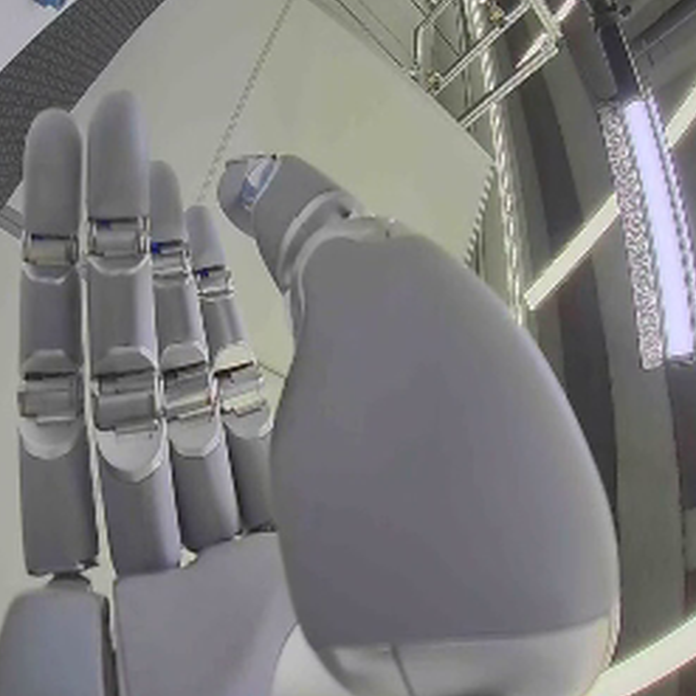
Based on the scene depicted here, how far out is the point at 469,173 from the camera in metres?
1.50

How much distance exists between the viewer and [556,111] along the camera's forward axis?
2.62m

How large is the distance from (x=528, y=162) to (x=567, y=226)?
62.6 centimetres

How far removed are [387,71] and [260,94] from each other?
19.16 inches

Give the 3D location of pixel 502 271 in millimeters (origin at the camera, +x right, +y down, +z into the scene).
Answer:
(1199, -448, 2782)

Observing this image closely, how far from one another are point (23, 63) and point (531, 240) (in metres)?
3.22

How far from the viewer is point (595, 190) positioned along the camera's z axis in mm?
2341

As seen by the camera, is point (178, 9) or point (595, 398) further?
point (595, 398)

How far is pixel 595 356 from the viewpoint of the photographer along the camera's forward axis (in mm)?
2284

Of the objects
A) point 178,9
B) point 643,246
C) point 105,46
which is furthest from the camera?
point 178,9

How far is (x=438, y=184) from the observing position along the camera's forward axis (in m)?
1.43

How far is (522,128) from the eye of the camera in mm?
2923

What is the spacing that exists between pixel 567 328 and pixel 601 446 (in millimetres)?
702

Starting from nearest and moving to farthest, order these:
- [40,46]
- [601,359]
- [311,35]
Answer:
1. [40,46]
2. [311,35]
3. [601,359]

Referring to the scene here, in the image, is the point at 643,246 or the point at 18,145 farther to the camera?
the point at 643,246

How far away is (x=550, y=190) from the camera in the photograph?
2.70 meters

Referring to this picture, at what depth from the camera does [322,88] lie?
1.14 metres

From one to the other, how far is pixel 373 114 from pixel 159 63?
28.86 inches

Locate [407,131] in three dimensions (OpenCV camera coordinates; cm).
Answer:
(23.1, -64.2, 131.6)

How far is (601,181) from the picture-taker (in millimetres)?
2280

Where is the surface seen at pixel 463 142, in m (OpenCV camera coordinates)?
(0.490, -0.668, 1.441)

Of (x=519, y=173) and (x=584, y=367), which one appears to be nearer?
(x=584, y=367)

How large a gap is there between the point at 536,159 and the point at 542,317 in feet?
3.55
